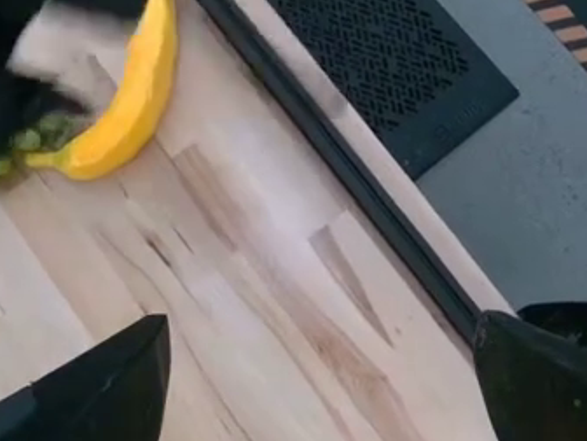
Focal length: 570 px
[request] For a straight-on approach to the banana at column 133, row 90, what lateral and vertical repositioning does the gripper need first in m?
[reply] Left by 0.113m, then up by 0.011m.
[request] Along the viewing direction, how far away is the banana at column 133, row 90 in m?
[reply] 0.434m.
